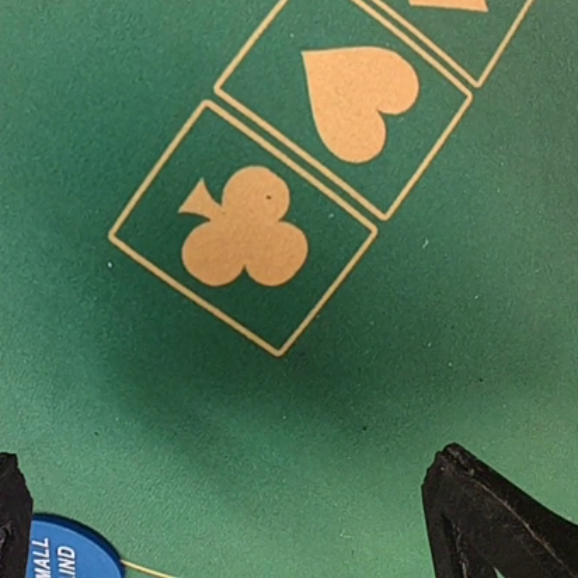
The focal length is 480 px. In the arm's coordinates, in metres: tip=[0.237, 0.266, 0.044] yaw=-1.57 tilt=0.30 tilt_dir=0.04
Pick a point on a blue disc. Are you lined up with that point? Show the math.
Blue disc: pixel (68, 549)
Spot straight below the gripper: (227, 410)
Error right in the picture ≈ -0.055 m
Error up in the picture ≈ -0.057 m
Picture right, in the arm's axes = (cos(yaw), sin(yaw)) = (cos(-1.57), sin(-1.57)) = (0.001, -1.000)
Picture up, in the arm's axes = (-sin(yaw), cos(yaw)) = (1.000, 0.001)
Move = error right × picture right + error up × picture up = -0.055 × (0.001, -1.000) + (-0.057) × (1.000, 0.001) = (-0.057, 0.055) m
New position = tip + move = (0.237, 0.266) + (-0.057, 0.055) = (0.180, 0.321) m
Length of the move = √((-0.057)² + 0.055²) = 0.079 m
Lined up (within 0.02 m)? 0.079 ≥ 0.02, so no
